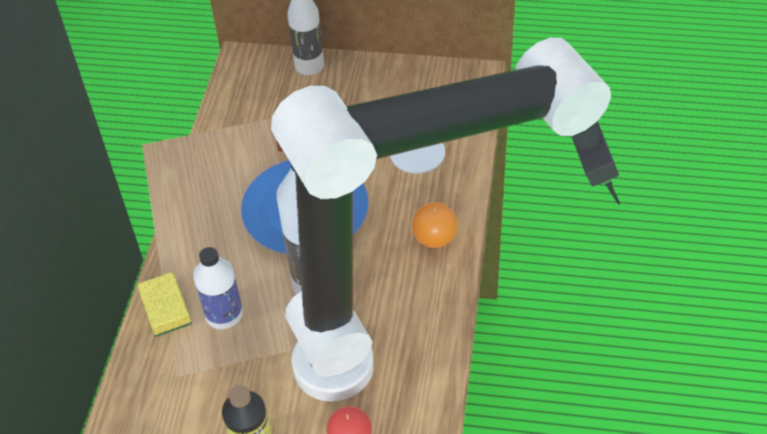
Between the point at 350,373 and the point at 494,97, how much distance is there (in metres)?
0.518

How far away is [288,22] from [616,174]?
781 mm

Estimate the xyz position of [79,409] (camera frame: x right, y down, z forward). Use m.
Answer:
(-0.725, 0.458, 2.686)

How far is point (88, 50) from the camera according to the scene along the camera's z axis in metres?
3.596

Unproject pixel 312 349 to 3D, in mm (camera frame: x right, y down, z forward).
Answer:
(-106, 199, 1690)

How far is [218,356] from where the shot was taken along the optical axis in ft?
6.072

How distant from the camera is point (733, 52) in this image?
346.0cm

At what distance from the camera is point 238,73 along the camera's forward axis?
228.5 centimetres

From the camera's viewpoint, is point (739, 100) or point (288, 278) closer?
point (288, 278)

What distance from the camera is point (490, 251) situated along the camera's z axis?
275.9cm

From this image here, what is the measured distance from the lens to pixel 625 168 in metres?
3.177

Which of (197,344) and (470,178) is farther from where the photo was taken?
(470,178)

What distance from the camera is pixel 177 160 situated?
2.137 m

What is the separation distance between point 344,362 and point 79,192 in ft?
3.583

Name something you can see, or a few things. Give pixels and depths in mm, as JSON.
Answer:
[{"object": "sponge", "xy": [164, 304], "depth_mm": 1886}]

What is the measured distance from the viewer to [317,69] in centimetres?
226.9

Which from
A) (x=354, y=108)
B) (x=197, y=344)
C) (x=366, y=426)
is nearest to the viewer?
(x=354, y=108)

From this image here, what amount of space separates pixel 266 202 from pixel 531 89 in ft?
2.147
